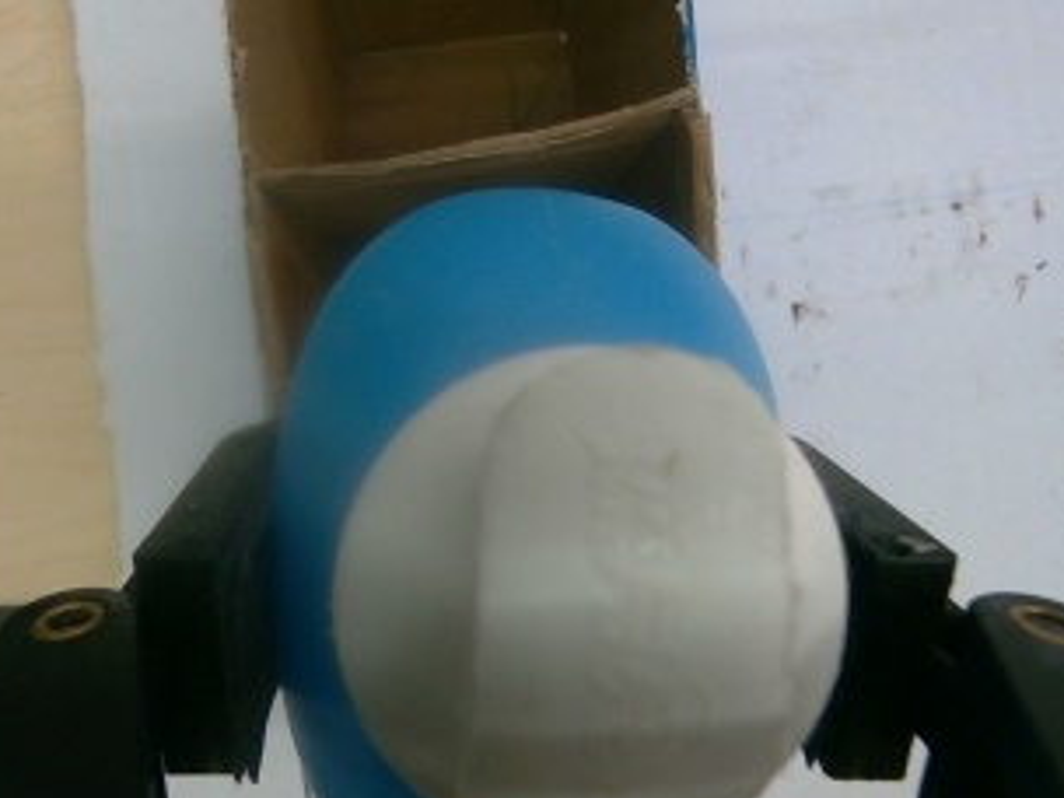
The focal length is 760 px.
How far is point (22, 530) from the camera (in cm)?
35.1
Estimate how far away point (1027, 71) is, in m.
0.31
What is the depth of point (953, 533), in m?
0.31
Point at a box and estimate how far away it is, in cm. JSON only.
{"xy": [418, 99], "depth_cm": 31.8}
